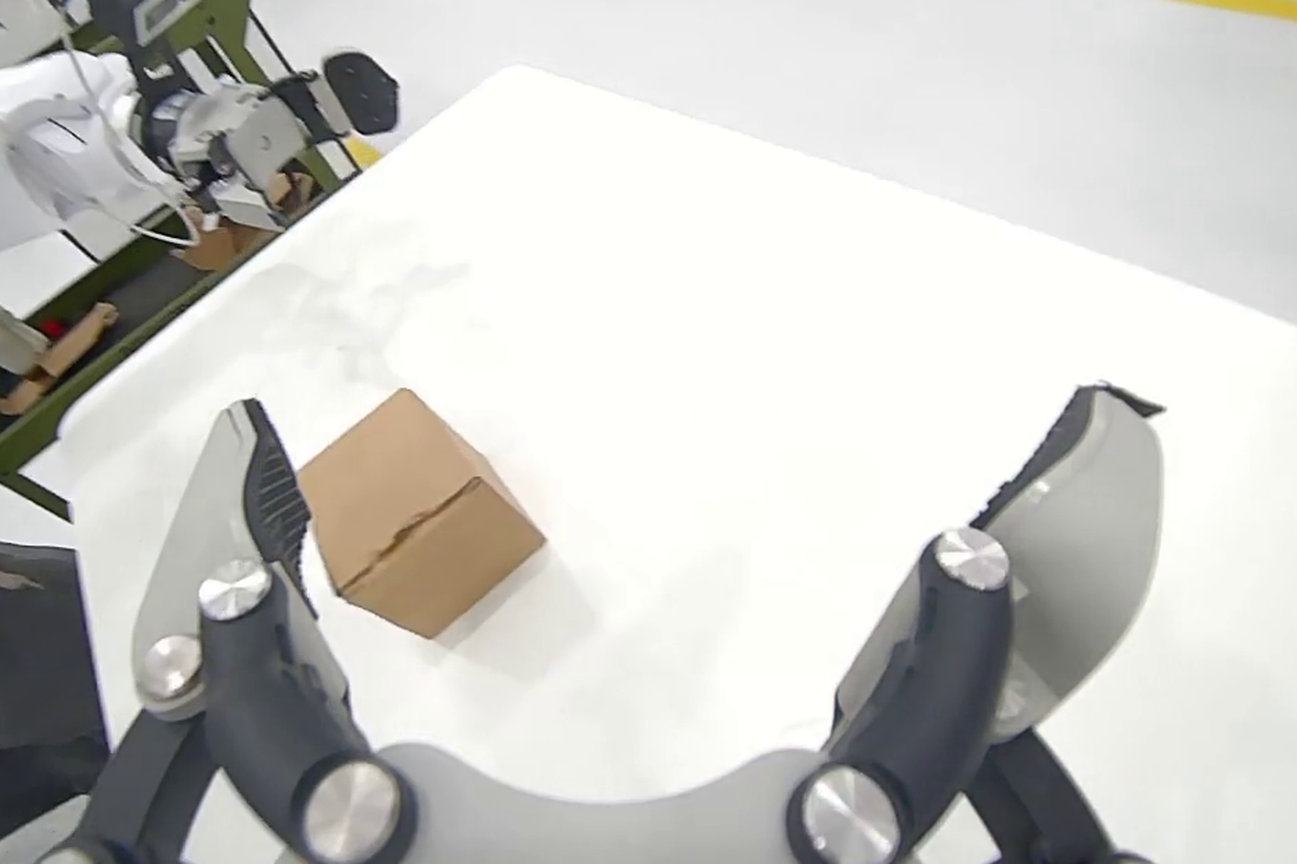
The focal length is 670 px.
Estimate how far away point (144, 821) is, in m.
0.07
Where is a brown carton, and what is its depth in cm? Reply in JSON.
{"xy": [420, 526], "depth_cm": 30.3}
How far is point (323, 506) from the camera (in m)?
0.32
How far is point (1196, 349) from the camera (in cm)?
30.8
